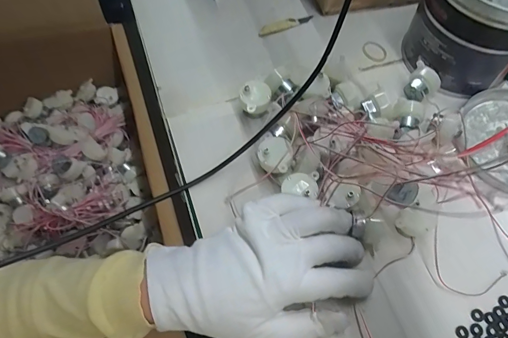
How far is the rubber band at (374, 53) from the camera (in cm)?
41.1
